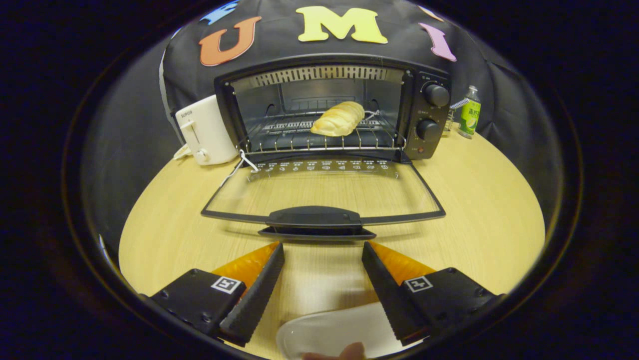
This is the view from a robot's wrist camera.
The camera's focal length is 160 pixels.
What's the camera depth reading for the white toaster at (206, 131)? The estimated depth of the white toaster at (206, 131) from the camera is 220 millimetres.
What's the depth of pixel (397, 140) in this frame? Along the camera's viewing axis, pixel (397, 140) is 219 millimetres out.
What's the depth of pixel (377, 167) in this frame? From the viewpoint of this photo, pixel (377, 167) is 241 millimetres away.
